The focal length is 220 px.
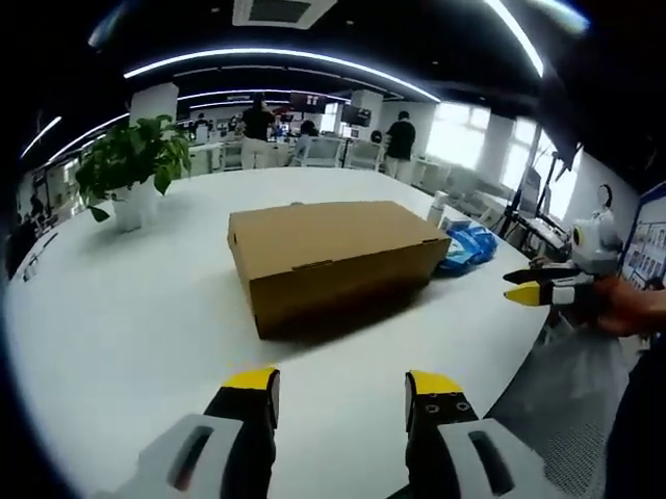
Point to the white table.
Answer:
(124, 322)

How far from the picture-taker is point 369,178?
1023 mm

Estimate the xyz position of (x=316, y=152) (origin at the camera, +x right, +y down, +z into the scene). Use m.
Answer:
(-0.329, -1.495, 2.495)

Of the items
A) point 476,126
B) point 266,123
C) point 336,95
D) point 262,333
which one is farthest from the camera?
point 336,95

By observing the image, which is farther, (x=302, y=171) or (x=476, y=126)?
(x=476, y=126)

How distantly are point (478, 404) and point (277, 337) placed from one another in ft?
0.813

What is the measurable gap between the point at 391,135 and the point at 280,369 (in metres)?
3.460

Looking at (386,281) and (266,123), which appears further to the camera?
(266,123)

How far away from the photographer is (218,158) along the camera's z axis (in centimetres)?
241.2

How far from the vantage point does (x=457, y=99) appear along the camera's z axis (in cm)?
308.1

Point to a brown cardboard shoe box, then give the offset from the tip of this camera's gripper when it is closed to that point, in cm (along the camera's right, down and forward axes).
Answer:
[333, 259], offset (-0.6, -6.0, 8.5)

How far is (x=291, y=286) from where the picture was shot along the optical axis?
19.9 centimetres

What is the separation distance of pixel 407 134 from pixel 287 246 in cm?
337.3

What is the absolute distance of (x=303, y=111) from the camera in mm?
2479

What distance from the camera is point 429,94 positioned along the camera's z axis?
3322 mm

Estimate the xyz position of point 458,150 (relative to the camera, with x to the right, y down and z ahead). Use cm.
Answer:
(234.5, -242.3, 351.0)

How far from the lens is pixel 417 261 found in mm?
289

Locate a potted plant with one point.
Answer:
(130, 167)

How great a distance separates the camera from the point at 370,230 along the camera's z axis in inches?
10.84

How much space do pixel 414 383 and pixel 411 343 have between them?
17.2 cm
